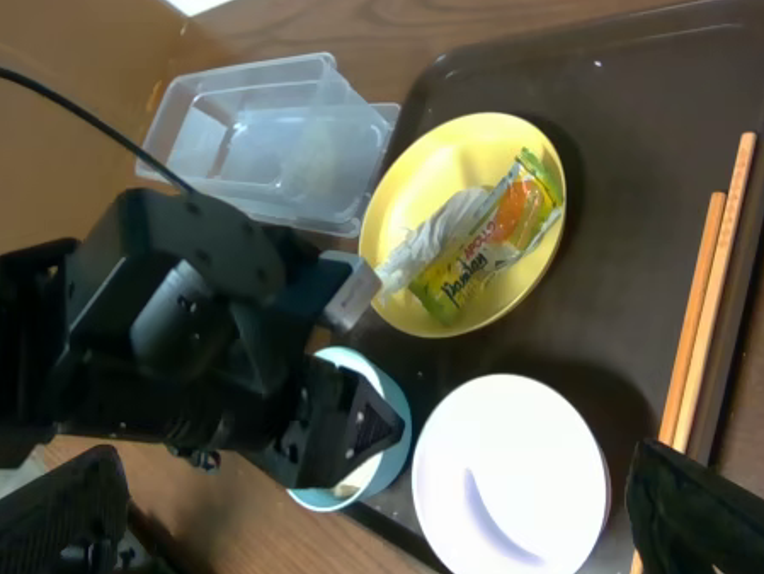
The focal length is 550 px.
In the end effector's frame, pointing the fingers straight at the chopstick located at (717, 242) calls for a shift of 19.8cm right and 3.5cm down.
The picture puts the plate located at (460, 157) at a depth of 45.5cm.
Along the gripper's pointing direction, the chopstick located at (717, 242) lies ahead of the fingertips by 22.4cm.
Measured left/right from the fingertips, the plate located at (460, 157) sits 7.5cm right.
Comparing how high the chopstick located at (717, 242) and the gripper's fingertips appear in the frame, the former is higher.
